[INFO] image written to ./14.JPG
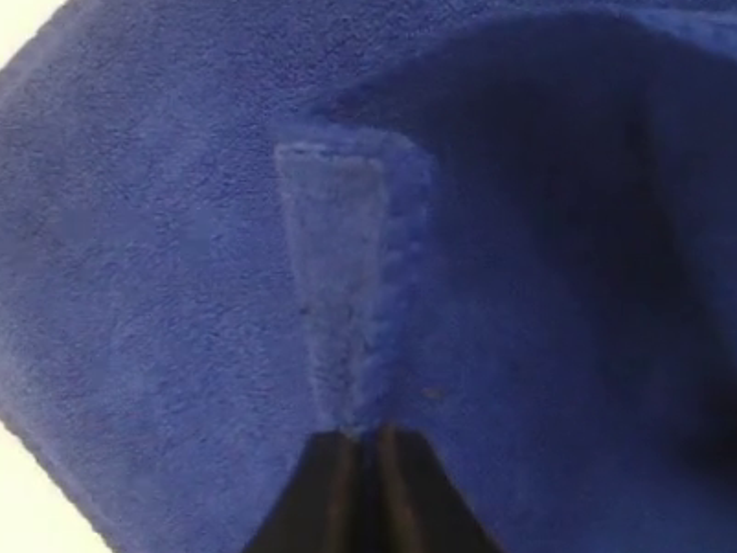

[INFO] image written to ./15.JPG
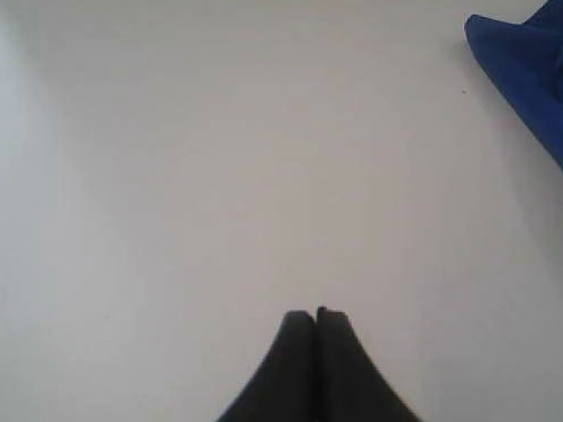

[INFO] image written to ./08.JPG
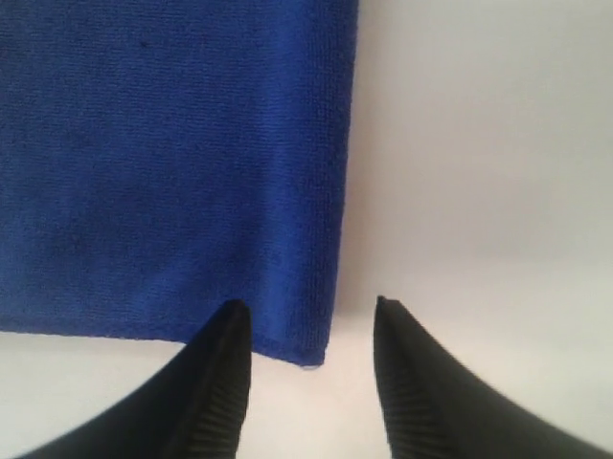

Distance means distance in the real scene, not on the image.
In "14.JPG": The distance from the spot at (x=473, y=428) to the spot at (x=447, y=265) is 3.1 centimeters.
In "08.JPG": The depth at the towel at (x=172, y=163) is 14.8 centimeters.
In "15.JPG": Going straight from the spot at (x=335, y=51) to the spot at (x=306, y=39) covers 3.6 centimeters.
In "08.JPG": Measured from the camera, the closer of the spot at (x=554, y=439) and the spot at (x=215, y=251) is the spot at (x=554, y=439).
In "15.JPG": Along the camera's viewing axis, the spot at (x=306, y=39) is 48.2 centimeters out.
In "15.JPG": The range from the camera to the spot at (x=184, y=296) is 28.8 centimeters.
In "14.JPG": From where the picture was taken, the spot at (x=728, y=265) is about 15.6 centimeters away.
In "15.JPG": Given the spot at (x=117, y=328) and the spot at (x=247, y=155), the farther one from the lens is the spot at (x=247, y=155).
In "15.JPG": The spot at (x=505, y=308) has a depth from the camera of 25.6 centimeters.
